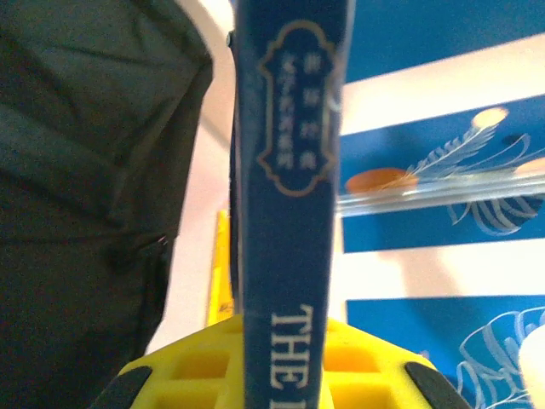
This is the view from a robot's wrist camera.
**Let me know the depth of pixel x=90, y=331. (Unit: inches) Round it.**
10 in

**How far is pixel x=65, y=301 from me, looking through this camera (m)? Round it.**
0.25 m

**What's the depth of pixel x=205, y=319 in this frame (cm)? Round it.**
47 cm

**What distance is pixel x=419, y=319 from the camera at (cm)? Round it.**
72 cm

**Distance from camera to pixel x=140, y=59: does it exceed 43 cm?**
no

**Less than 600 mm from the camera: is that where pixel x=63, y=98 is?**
yes

